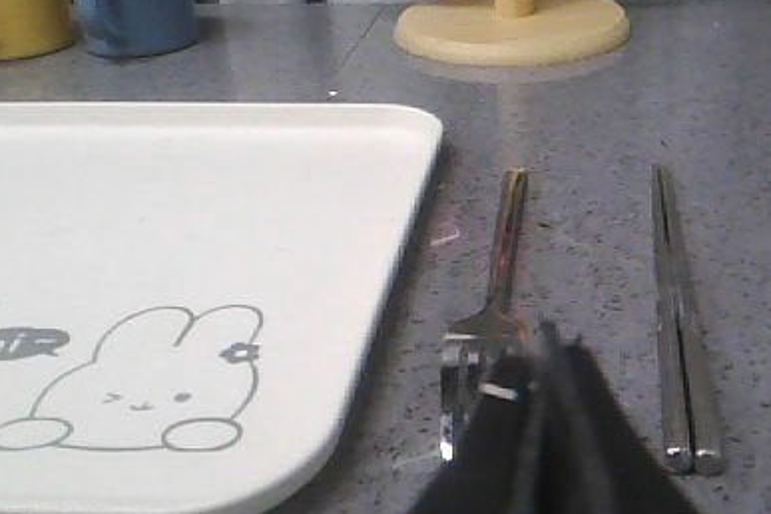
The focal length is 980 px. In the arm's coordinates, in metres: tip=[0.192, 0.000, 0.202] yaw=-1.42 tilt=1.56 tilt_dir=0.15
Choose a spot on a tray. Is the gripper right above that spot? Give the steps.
Tray: pixel (142, 289)
Spot straight below the gripper: below the image
Gap right in the image ≈ -0.138 m
Gap up in the image ≈ 0.195 m
Image right, in the arm's axes = (cos(yaw), sin(yaw)) = (cos(-1.42), sin(-1.42)) = (0.150, -0.989)
Image up, in the arm's axes = (-sin(yaw), cos(yaw)) = (0.989, 0.150)
Move = gap right × image right + gap up × image up = -0.138 × (0.150, -0.989) + 0.195 × (0.989, 0.150) = (0.172, 0.166) m
Target = tip + move = (0.192, 0.000) + (0.172, 0.166) = (0.364, 0.166) m
Distance to move = √(0.172² + 0.166²) = 0.239 m
Lined up (within 0.02 m)? 0.239 ≥ 0.02, so no
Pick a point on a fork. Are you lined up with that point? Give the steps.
Fork: pixel (479, 339)
Spot straight below the gripper: below the image
Gap right in the image ≈ -0.023 m
Gap up in the image ≈ 0.156 m
Image right, in the arm's axes = (cos(yaw), sin(yaw)) = (cos(-1.42), sin(-1.42)) = (0.150, -0.989)
Image up, in the arm's axes = (-sin(yaw), cos(yaw)) = (0.989, 0.150)
Move = gap right × image right + gap up × image up = -0.023 × (0.150, -0.989) + 0.156 × (0.989, 0.150) = (0.151, 0.046) m
Target = tip + move = (0.192, 0.000) + (0.151, 0.046) = (0.343, 0.046) m
Distance to move = √(0.151² + 0.046²) = 0.158 m
Lined up (within 0.02 m)? 0.158 ≥ 0.02, so no
